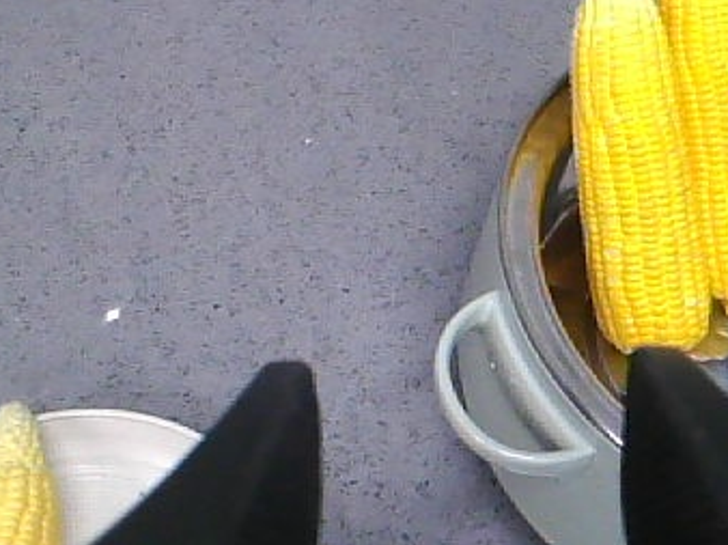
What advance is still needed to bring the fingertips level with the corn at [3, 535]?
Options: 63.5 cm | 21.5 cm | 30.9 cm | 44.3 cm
21.5 cm
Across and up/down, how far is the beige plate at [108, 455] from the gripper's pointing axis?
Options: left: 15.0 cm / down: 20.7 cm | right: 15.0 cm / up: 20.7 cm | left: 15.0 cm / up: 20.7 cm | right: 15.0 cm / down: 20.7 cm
left: 15.0 cm / down: 20.7 cm
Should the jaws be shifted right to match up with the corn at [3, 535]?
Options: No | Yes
No
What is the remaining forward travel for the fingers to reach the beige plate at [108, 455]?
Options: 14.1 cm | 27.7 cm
27.7 cm
